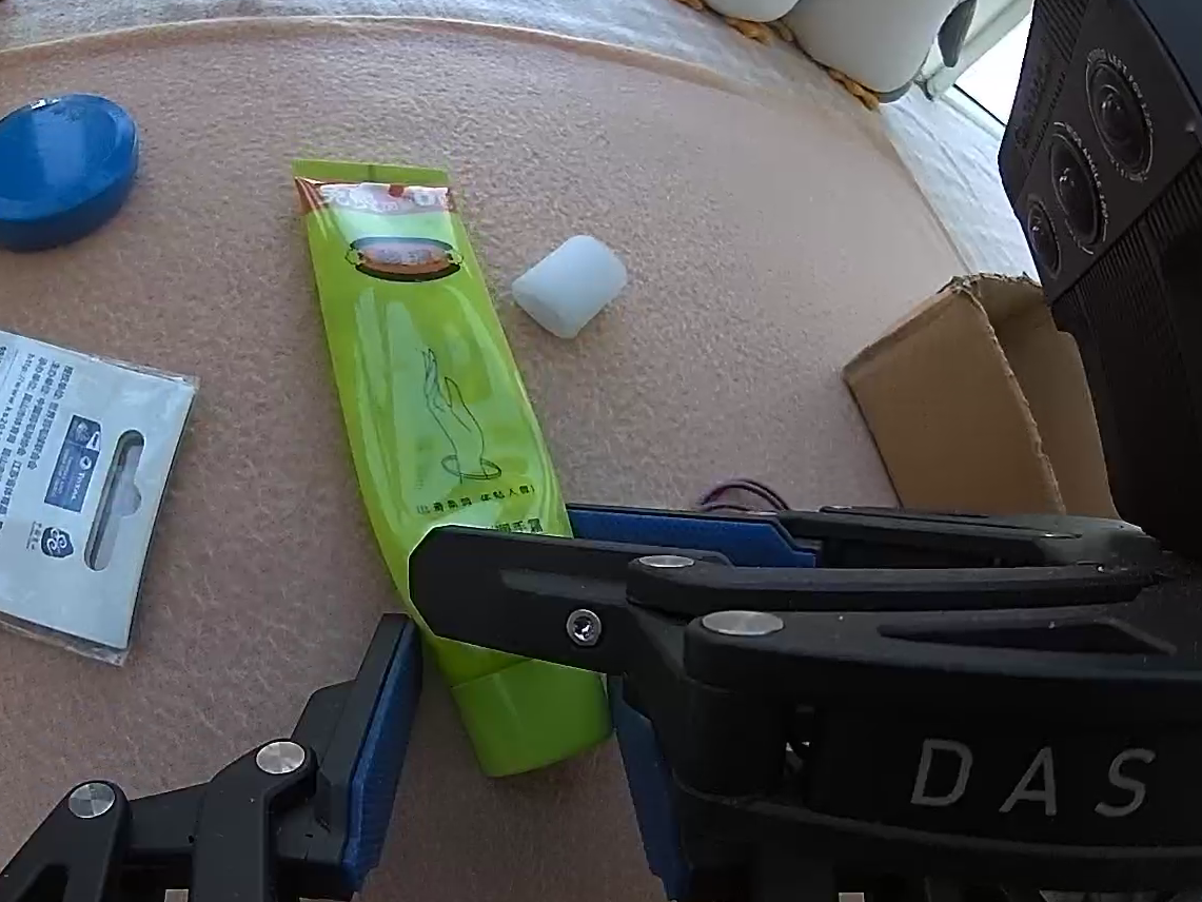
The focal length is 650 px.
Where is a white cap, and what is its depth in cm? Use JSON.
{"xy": [565, 290], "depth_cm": 16.8}
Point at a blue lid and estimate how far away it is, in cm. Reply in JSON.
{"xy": [50, 171], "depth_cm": 11.7}
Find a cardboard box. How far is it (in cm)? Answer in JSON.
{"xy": [974, 395], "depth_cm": 17.6}
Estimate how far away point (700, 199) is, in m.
0.23
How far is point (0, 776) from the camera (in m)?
0.08
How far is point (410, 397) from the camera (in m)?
0.13
